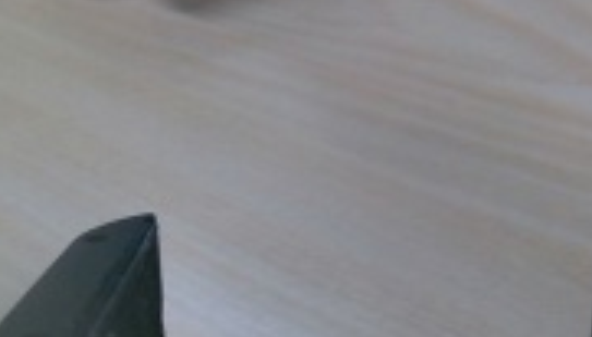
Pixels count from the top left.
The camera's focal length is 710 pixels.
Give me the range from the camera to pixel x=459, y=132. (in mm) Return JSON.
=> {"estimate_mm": 181}
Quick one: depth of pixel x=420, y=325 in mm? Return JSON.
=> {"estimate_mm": 148}
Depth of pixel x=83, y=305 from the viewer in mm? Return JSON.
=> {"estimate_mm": 74}
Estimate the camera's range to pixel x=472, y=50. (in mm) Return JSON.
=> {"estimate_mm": 201}
